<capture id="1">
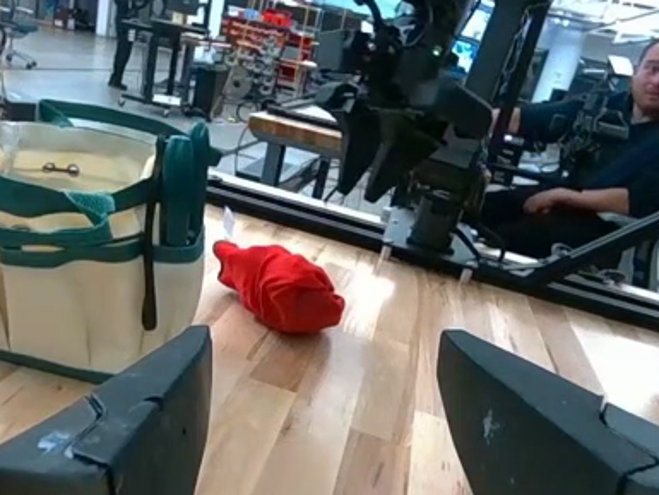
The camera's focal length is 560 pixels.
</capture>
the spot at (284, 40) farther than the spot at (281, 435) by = 3949 mm.
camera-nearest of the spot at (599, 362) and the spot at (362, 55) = The spot at (362, 55).
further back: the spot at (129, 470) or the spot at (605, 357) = The spot at (605, 357).
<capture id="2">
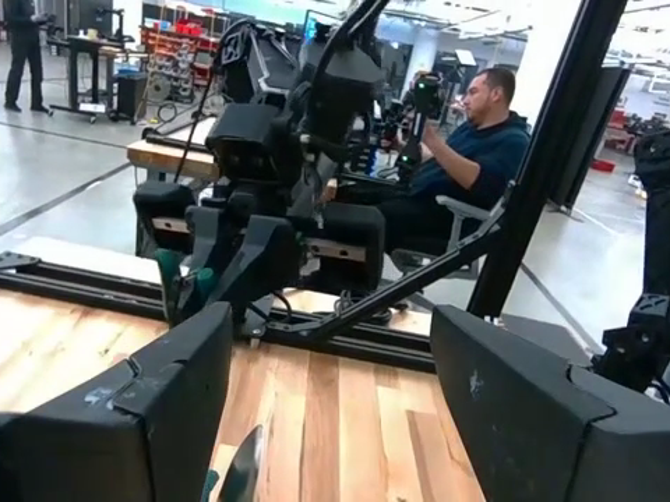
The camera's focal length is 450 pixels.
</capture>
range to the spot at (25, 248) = 715 mm.
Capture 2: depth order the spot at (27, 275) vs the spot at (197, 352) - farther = The spot at (27, 275).
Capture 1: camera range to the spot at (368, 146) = 530 mm.
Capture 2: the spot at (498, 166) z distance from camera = 1693 mm.
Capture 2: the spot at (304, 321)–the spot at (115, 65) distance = 4979 mm.
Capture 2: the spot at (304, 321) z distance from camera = 700 mm.
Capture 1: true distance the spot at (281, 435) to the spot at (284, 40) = 4322 mm.
